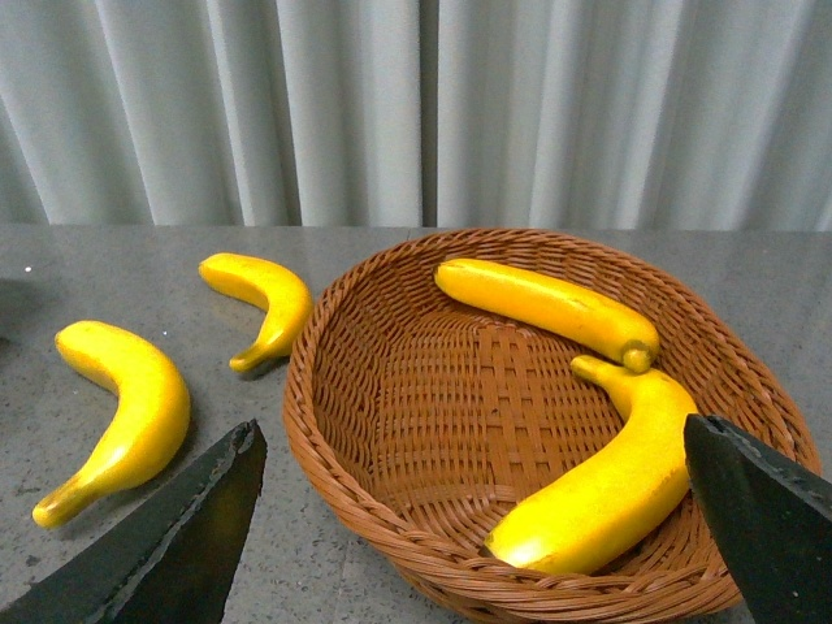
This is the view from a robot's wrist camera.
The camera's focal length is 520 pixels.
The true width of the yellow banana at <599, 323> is 3.8 centimeters.
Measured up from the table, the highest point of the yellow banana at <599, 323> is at 5.6 centimeters.
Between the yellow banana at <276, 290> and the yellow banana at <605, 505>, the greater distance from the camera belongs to the yellow banana at <276, 290>.
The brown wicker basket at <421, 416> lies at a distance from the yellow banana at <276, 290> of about 17.6 centimeters.
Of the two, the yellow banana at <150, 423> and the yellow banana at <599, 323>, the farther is the yellow banana at <599, 323>.
